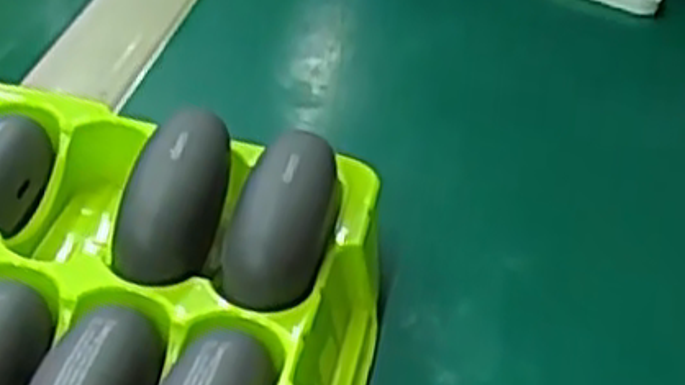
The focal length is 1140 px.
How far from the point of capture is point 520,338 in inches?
13.95

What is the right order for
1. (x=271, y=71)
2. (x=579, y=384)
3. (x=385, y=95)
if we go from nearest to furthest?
(x=579, y=384) < (x=385, y=95) < (x=271, y=71)

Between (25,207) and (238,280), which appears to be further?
(25,207)

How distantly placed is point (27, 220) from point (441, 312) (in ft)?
0.431

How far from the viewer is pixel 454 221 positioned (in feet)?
1.352

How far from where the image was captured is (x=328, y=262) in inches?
12.72

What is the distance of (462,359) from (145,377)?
103mm

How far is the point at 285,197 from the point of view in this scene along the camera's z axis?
31.5 centimetres

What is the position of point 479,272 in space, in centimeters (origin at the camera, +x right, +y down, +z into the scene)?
(4.5, 2.7, 38.1)

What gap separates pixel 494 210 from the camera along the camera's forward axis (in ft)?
1.383

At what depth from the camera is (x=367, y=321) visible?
33.8 centimetres

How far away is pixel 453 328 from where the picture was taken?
1.158ft

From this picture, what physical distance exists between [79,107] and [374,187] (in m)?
0.102

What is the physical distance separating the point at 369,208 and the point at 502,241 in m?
0.073

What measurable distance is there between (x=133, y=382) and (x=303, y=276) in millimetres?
59

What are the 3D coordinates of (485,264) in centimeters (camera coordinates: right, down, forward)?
(4.8, 2.4, 38.6)

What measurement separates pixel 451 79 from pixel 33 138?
0.204 meters

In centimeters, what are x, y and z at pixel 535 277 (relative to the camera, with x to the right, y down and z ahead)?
(6.5, 2.9, 38.7)

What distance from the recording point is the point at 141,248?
12.18 inches

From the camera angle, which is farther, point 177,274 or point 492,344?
point 492,344

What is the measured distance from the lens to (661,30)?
0.546 metres

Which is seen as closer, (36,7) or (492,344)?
(492,344)

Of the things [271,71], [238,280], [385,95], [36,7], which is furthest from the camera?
[36,7]
